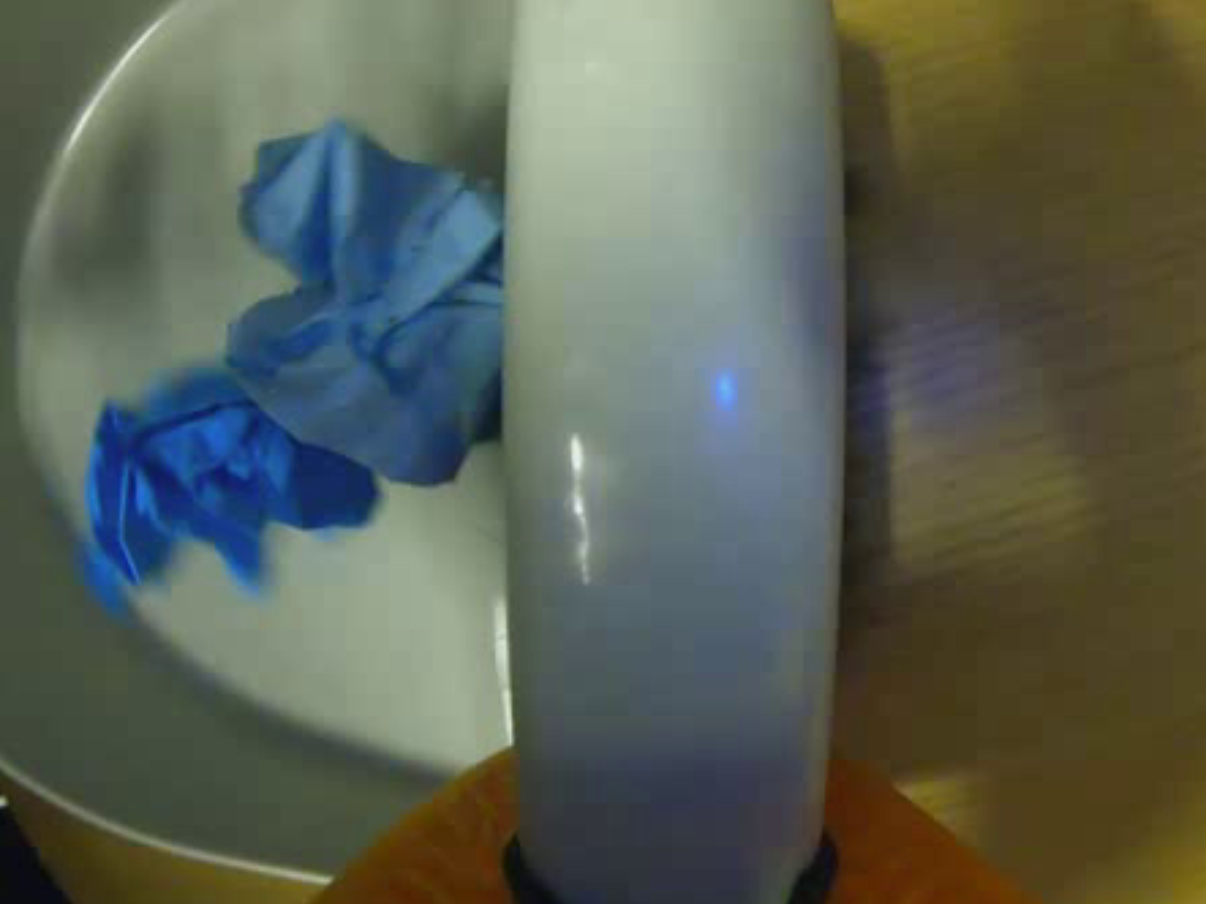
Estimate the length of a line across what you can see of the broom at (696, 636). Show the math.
True size: about 3.9 cm
Opposite edges: (510, 634), (836, 639)
Size in the image = sqrt((836 - 510)^2 + (639 - 634)^2) = 326 px
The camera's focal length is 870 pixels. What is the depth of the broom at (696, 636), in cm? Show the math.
Distance from the camera = focal length * true size / size in the image = 870 * 3.9 / 326 = 10.4 cm
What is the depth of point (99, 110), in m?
0.169
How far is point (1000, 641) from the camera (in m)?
0.135
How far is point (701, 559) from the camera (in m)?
0.096
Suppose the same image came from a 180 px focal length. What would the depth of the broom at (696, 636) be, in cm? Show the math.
Distance from the camera = focal length * true size / size in the image = 180 * 3.9 / 326 = 2.2 cm
